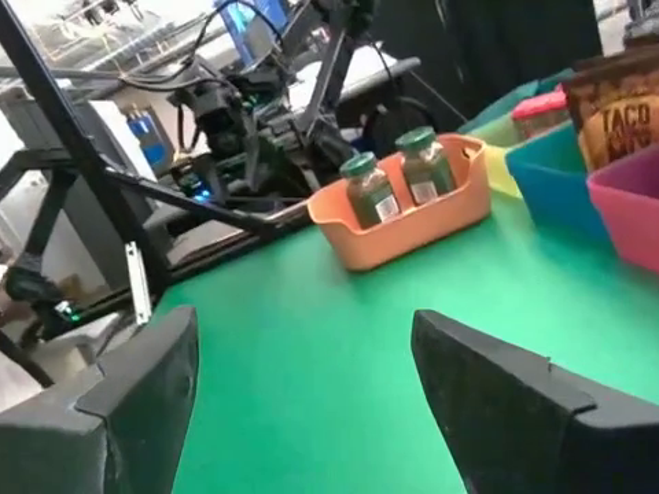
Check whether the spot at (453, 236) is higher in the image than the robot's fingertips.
yes
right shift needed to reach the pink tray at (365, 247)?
yes
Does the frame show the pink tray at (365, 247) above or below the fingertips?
above
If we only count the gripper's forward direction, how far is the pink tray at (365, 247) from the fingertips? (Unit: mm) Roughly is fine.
380 mm
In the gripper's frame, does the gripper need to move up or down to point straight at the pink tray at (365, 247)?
down
